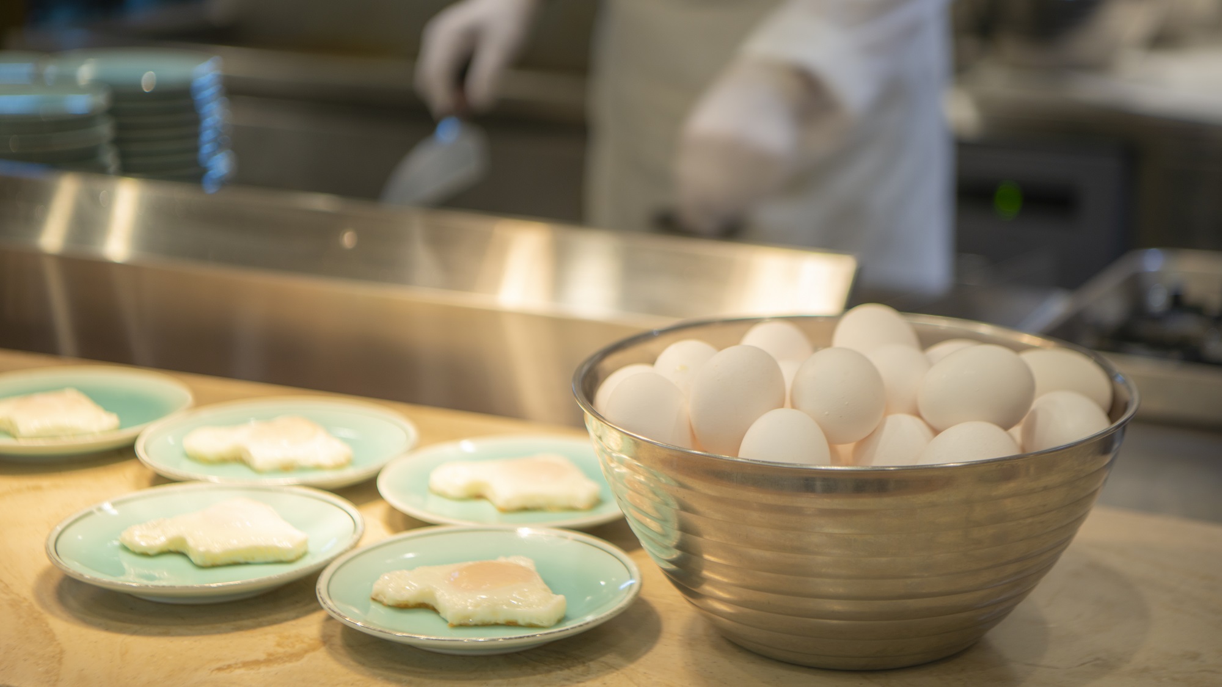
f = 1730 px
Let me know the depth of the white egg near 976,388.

roughly 79.9 centimeters

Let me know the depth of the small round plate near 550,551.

roughly 88.4 centimeters

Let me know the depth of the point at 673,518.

roughly 78.4 centimeters

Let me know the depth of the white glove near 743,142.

roughly 150.3 centimeters

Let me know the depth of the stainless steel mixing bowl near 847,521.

roughly 74.2 centimeters

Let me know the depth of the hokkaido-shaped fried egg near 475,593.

roughly 81.7 centimeters

